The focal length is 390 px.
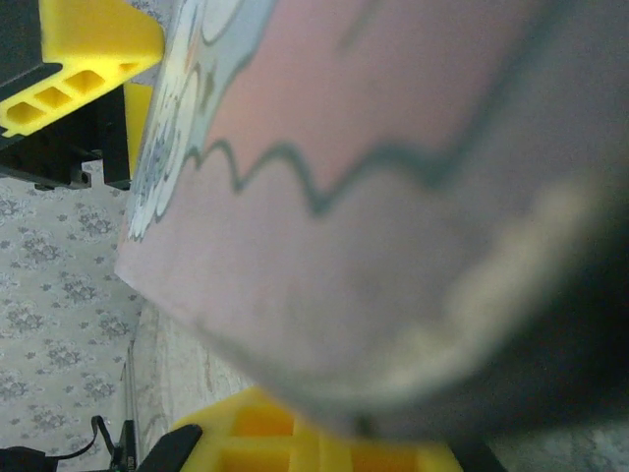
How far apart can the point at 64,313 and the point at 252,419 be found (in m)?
0.674

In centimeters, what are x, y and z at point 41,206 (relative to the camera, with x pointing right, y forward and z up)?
(-41.3, 57.1, 4.3)

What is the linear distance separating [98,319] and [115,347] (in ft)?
0.197

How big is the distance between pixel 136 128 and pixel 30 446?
695 mm

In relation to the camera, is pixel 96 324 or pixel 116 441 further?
pixel 96 324

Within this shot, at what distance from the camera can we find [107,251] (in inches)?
24.58

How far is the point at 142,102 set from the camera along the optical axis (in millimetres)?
209

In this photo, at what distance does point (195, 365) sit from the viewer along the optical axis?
286 millimetres

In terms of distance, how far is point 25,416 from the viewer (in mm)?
615

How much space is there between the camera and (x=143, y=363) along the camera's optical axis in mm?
496

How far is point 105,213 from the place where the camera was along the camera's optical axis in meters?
0.613

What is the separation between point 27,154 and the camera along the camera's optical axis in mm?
167

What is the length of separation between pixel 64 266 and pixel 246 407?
0.654 m

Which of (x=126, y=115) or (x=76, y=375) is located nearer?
(x=126, y=115)

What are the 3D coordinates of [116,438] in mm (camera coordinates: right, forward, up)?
(-291, 552, -295)

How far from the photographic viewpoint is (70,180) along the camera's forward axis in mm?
193

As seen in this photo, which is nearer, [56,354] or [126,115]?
[126,115]

